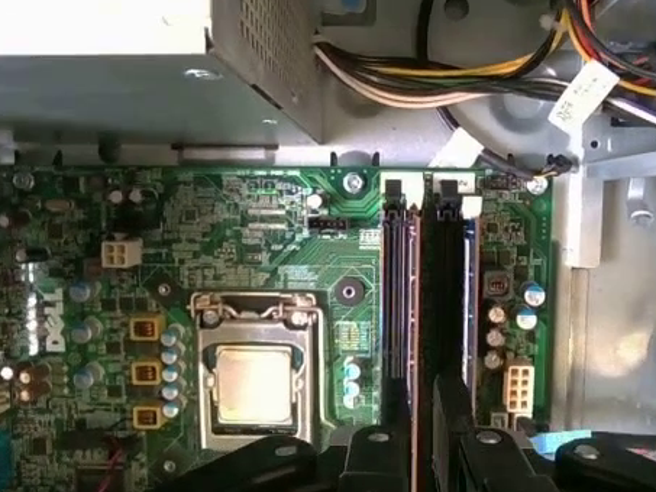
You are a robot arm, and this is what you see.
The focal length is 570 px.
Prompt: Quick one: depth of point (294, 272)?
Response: 23.3 cm

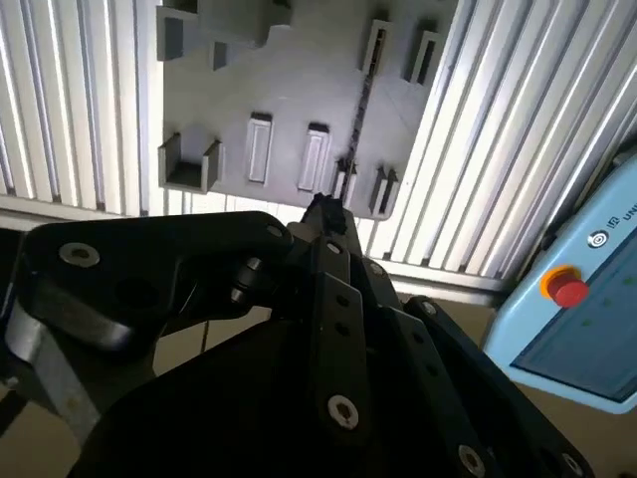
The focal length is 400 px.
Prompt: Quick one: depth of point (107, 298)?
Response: 6.6 cm

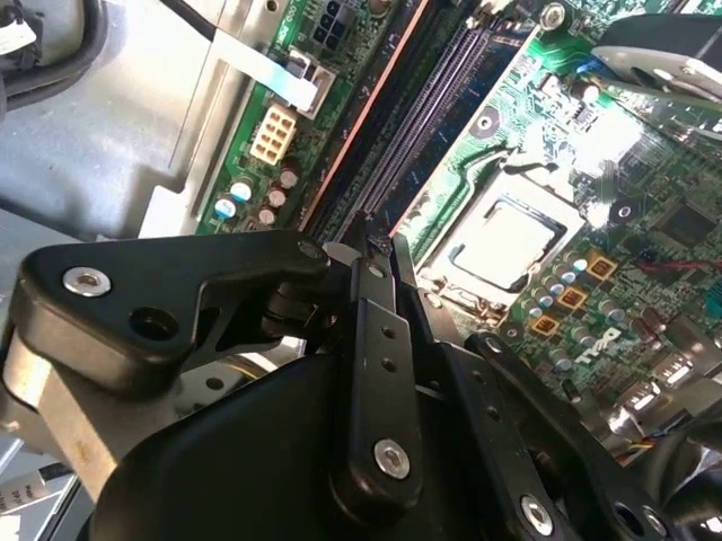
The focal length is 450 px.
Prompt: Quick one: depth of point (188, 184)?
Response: 18.9 cm

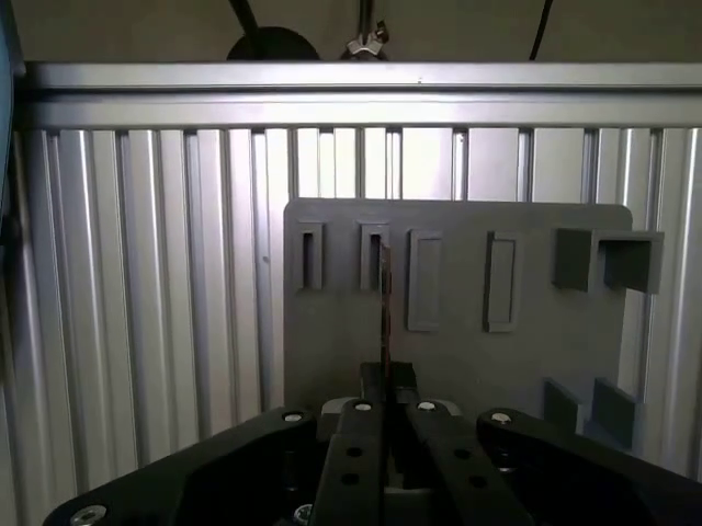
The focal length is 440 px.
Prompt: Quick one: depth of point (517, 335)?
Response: 26.0 cm

